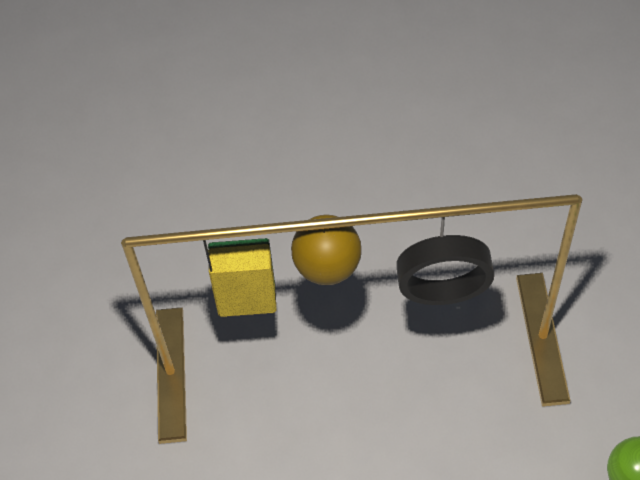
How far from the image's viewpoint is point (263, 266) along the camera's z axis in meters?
1.14

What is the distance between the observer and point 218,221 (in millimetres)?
1425

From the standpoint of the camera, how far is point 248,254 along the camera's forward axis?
1144mm

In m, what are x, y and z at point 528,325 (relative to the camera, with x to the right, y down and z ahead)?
(0.231, 0.095, 1.321)

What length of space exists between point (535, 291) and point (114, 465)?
1.647 ft

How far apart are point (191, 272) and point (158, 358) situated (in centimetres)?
12.1

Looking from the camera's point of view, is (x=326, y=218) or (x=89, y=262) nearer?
(x=326, y=218)

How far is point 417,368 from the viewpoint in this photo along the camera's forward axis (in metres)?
1.31

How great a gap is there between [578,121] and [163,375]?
601mm

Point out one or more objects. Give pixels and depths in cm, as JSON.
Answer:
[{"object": "sponge", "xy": [242, 277], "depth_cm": 114.8}]

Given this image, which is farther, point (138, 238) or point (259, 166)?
point (259, 166)

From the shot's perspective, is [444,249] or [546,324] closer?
[444,249]

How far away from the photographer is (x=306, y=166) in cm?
146.3

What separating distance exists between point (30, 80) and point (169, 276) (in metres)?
0.36

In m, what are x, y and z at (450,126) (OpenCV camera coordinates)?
(0.163, -0.142, 1.486)

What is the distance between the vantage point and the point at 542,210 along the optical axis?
1.41 m

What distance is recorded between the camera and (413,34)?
1.57 meters

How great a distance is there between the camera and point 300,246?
1.10 meters
